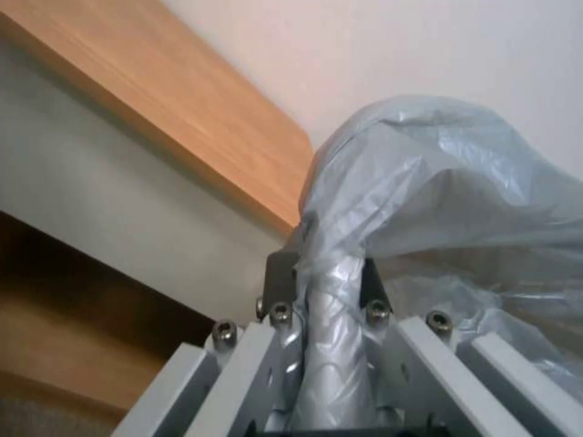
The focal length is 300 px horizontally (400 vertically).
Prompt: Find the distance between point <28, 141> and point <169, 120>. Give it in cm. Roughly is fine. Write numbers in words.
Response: fourteen centimetres

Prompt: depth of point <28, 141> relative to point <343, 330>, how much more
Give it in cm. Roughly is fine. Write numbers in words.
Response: nineteen centimetres

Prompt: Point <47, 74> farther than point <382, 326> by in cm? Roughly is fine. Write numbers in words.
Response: sixteen centimetres

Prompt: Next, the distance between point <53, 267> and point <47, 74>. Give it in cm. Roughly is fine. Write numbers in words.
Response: thirty-eight centimetres

